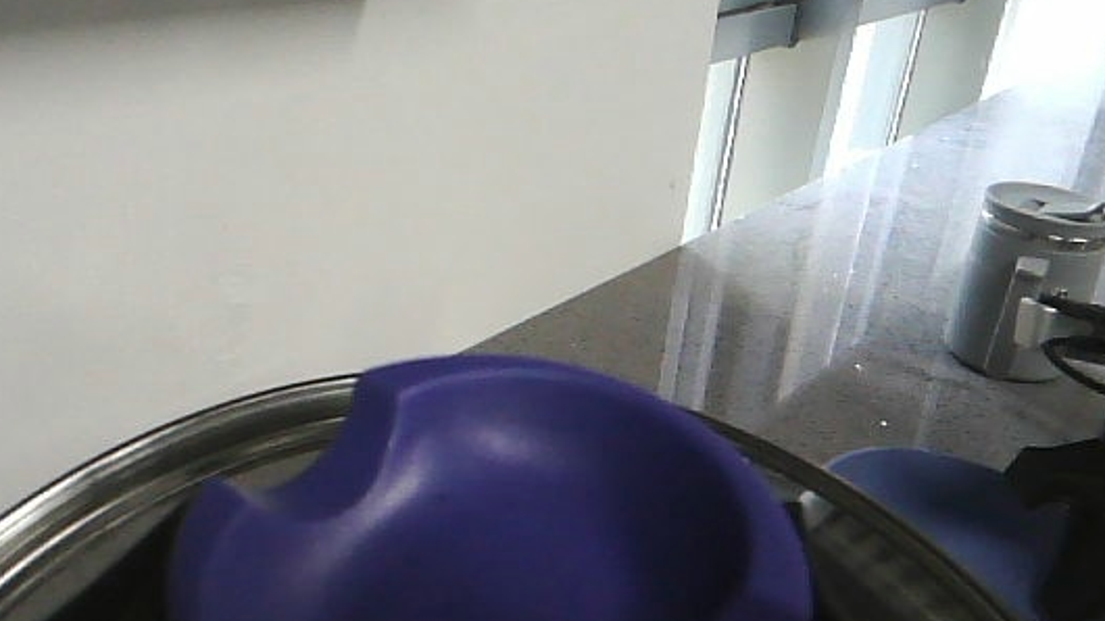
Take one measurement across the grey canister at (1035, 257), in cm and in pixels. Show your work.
Actual span ~ 14.3 cm
Endpoints: (1000, 376), (1056, 189)
Span in the image = sqrt((1056 - 1000)**2 + (376 - 189)**2) = 195 px
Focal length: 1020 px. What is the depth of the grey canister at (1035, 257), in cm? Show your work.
Distance from the camera = focal length * actual span / span in the image = 1020 * 14.3 / 195 = 74.8 cm
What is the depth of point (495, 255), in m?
0.726
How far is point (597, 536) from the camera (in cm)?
9.6
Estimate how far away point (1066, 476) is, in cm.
46.2
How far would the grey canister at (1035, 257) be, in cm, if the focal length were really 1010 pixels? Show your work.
Distance from the camera = focal length * actual span / span in the image = 1010 * 14.3 / 195 = 74.1 cm
